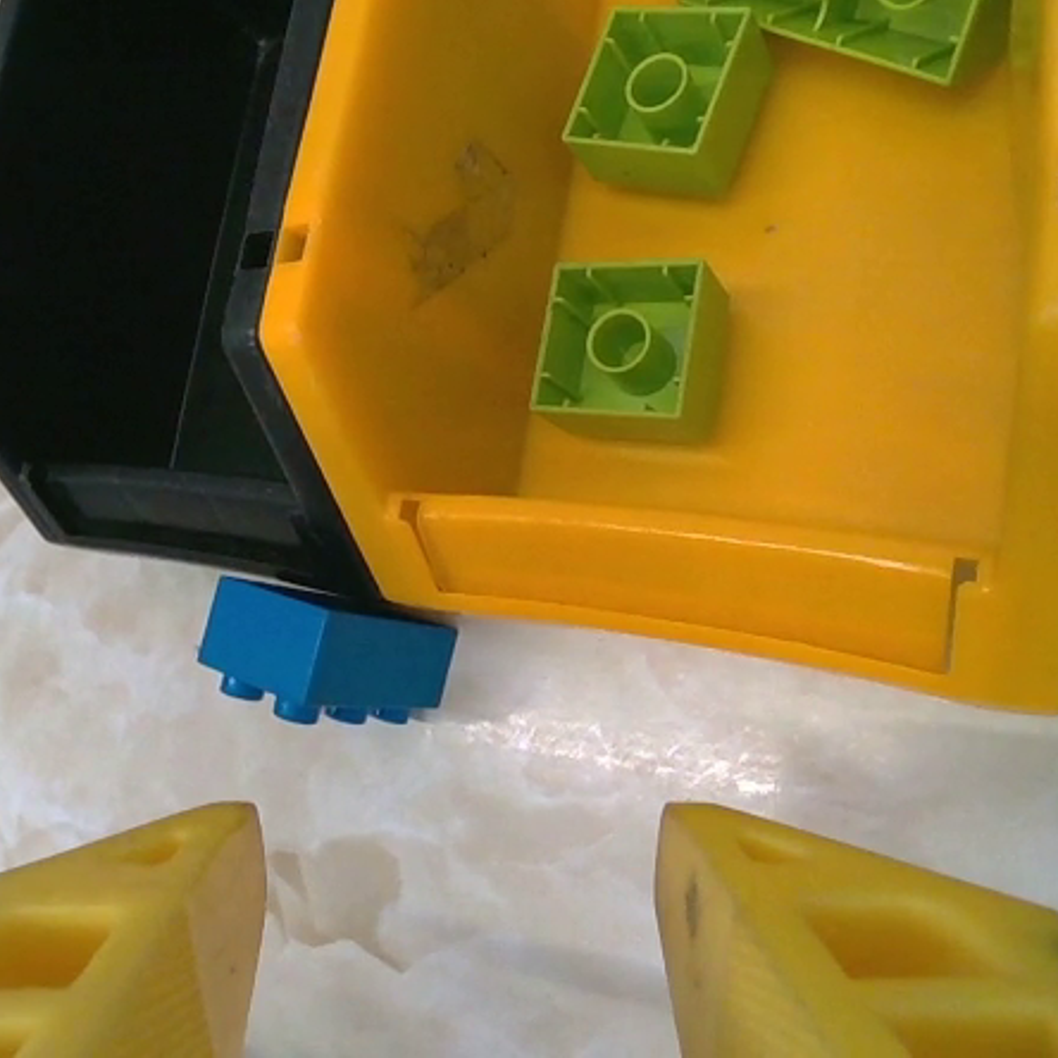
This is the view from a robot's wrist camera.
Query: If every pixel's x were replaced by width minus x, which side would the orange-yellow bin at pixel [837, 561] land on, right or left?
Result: Left.
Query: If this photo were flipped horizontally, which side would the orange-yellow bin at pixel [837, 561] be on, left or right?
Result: Left.
